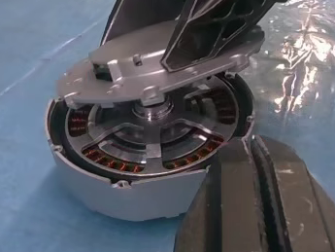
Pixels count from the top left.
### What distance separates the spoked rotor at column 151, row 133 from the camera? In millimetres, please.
Approximately 154 mm.

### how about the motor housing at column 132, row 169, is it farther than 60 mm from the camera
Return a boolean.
True

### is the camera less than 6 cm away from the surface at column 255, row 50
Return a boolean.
False

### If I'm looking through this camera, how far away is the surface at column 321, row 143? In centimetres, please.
It's about 19.3 cm away.

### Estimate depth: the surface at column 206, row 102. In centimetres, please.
The camera is 17.0 cm from the surface at column 206, row 102.

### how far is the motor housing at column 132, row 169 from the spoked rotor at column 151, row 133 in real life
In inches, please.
Straight line: 0.6 in.

